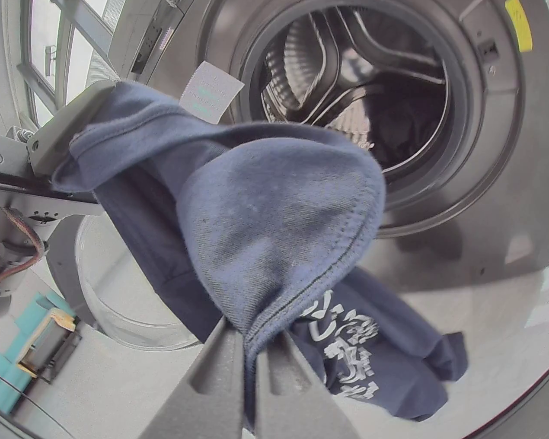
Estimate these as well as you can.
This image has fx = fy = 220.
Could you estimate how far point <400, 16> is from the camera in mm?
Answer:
157
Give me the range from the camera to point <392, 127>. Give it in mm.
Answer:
386
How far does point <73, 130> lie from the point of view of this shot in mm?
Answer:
90
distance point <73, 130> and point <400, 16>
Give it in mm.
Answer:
299
